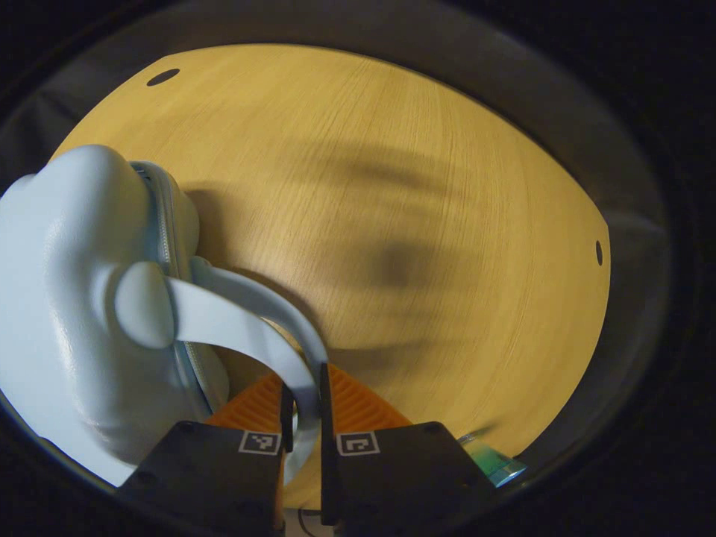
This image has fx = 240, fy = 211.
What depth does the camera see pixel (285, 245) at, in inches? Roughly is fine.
Somewhere near 7 in.
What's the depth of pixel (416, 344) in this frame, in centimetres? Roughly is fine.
That's 20 cm.
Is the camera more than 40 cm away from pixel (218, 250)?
nope
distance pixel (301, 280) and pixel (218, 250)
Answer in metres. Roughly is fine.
Approximately 0.08 m.
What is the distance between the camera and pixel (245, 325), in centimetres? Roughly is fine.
Around 9 cm.
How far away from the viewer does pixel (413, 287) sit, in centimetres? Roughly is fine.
21 cm from the camera.
